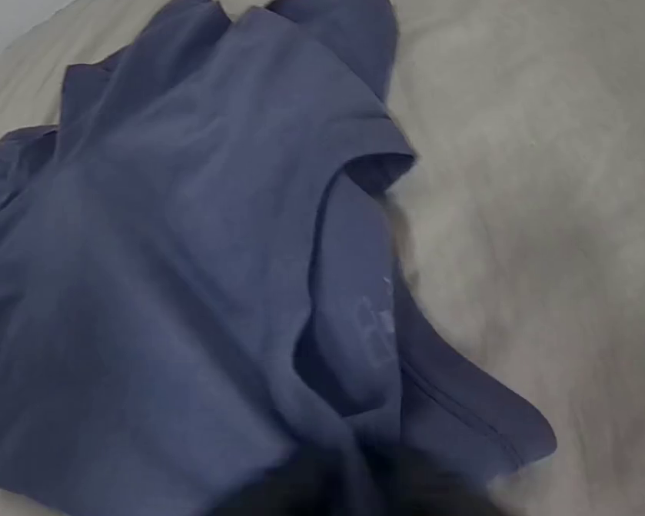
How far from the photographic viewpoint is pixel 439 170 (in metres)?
0.174

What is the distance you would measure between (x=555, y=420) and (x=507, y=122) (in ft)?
0.405

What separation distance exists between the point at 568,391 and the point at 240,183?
152 mm

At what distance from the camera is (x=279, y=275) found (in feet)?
0.518

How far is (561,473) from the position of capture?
10.5 cm

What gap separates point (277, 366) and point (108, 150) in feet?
0.611

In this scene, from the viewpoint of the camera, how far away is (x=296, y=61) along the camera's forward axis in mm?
202

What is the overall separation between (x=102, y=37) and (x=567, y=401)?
1.914 ft

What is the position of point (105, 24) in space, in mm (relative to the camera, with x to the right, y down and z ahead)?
(-298, -312, 492)

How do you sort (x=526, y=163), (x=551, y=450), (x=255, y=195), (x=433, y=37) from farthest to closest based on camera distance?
1. (x=433, y=37)
2. (x=255, y=195)
3. (x=526, y=163)
4. (x=551, y=450)

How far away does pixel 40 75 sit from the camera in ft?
1.655

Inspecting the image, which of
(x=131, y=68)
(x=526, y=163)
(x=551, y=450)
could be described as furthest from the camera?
(x=131, y=68)

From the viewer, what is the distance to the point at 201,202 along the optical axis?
0.639 ft

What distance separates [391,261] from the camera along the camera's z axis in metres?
0.143

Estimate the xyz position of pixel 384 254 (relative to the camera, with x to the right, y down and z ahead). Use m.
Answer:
(0.020, -0.001, 0.141)

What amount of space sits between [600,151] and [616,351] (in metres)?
0.081

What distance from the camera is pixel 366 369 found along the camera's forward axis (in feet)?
0.430

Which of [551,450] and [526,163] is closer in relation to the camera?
[551,450]

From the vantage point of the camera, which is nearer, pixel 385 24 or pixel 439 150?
pixel 439 150

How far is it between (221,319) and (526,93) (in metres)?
0.164

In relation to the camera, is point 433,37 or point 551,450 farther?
point 433,37

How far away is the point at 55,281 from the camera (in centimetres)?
21.5

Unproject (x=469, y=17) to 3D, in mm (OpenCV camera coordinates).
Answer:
(80, -137, 213)
